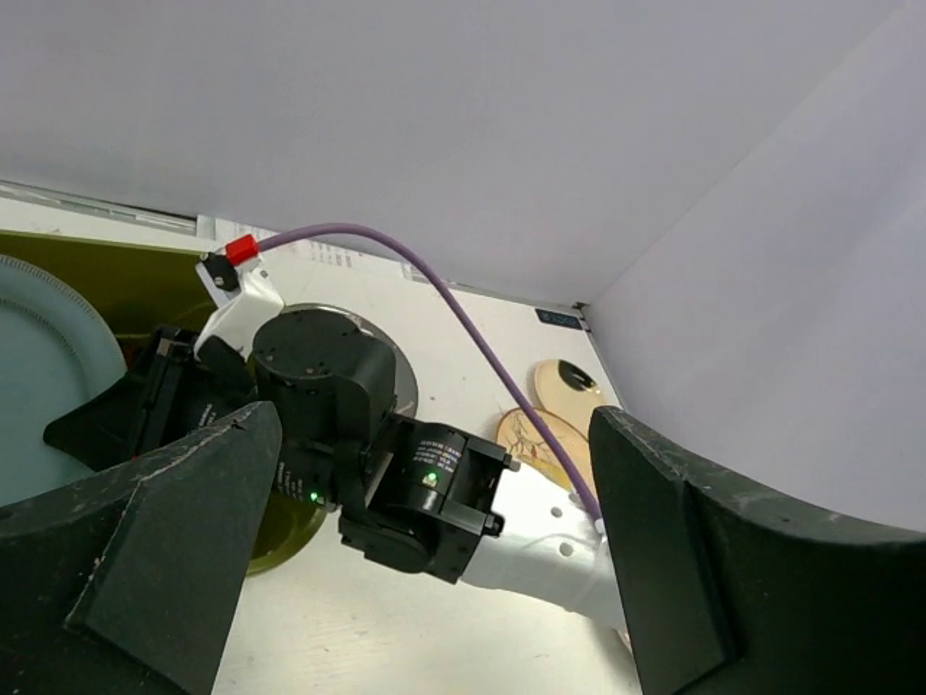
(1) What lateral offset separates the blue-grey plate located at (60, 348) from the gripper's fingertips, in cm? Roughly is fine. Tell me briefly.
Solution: Something like 25 cm left.
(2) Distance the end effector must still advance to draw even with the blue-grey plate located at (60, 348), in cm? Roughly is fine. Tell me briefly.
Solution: 15 cm along the approach axis.
